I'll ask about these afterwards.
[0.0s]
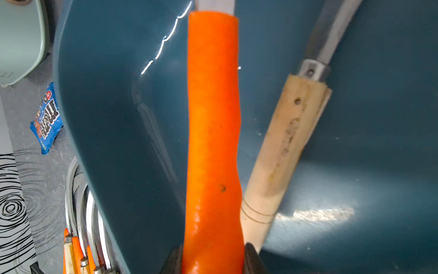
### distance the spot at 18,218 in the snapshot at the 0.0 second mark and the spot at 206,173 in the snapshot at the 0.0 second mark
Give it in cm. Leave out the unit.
78.3

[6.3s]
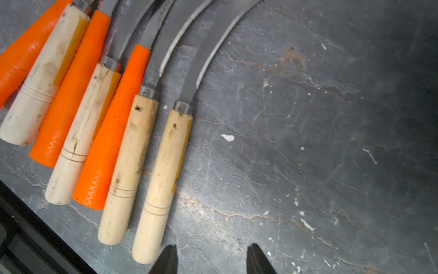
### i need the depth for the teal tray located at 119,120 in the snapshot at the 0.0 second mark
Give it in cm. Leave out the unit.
16.8

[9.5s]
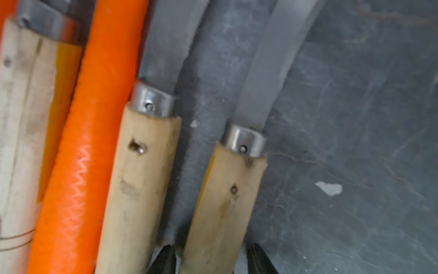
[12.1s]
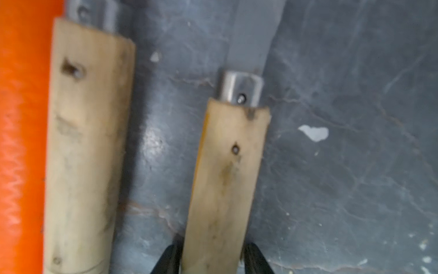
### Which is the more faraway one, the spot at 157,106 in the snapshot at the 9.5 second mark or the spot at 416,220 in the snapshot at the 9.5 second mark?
spot at 416,220 in the snapshot at the 9.5 second mark

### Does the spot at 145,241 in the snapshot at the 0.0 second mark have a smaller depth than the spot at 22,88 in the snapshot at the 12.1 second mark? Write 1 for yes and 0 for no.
0

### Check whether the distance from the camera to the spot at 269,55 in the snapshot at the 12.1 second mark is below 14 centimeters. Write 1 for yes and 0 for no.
1

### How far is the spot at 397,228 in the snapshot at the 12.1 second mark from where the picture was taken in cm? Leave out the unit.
9.1

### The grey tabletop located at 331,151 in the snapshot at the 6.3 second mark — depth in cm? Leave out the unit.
16.6

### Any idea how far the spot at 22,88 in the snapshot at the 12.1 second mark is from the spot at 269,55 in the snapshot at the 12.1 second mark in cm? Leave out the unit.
7.7

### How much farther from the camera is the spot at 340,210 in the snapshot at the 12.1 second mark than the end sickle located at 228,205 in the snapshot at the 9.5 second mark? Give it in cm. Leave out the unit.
2.0

